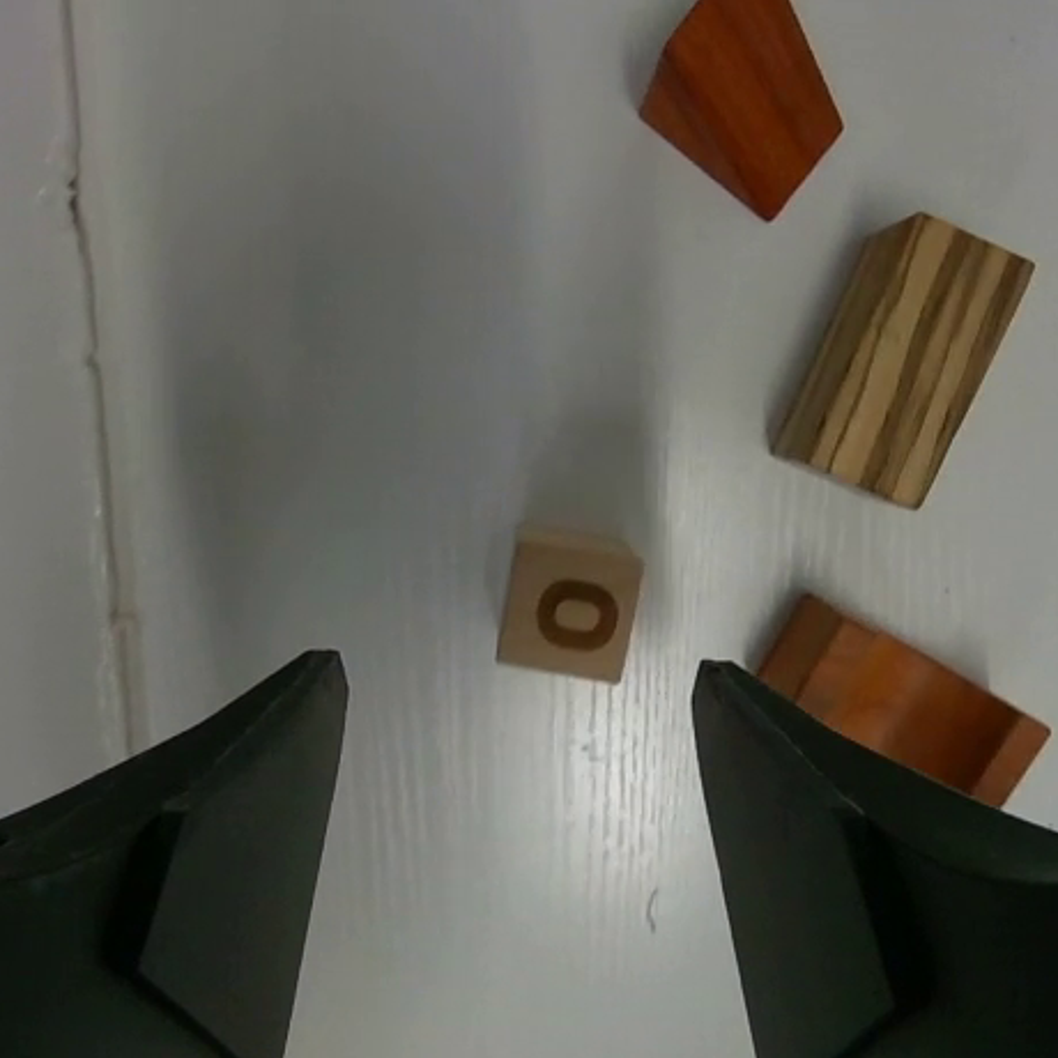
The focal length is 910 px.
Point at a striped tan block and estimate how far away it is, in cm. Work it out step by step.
Pixel: (921, 318)
Endpoints: (846, 481), (962, 231)
Size in pixels = sqrt((962 - 846)**2 + (481 - 231)**2) = 276 px
Real size ~ 5.9 cm
Distance from the camera = focal length * real size / size in pixels = 910 * 5.9 / 276 = 19.5 cm
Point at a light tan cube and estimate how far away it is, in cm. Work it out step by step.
Pixel: (573, 583)
Endpoints: (509, 592), (634, 614)
Size in pixels = sqrt((634 - 509)**2 + (614 - 592)**2) = 127 px
Real size ~ 2.9 cm
Distance from the camera = focal length * real size / size in pixels = 910 * 2.9 / 127 = 20.8 cm
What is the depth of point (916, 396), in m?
0.200
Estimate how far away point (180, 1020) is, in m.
0.085
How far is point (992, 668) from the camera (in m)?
0.241
